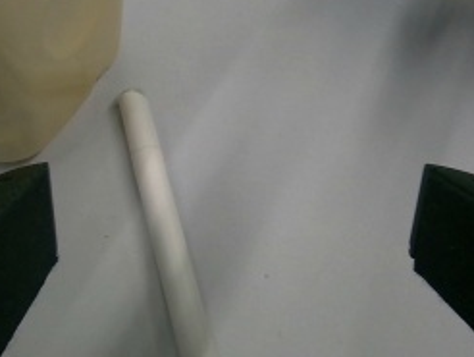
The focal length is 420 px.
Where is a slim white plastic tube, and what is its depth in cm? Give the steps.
Pixel: (180, 288)
Edge pixels: (152, 245), (184, 236)
Size in pixels = √((184 - 152)² + (245 - 236)²) = 33 px
Real size ≈ 1.2 cm
Distance = focal length × real size / size in pixels = 420 × 1.2 / 33 = 15.3 cm
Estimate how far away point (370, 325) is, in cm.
16.9
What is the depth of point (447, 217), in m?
0.08
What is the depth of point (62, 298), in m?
0.15
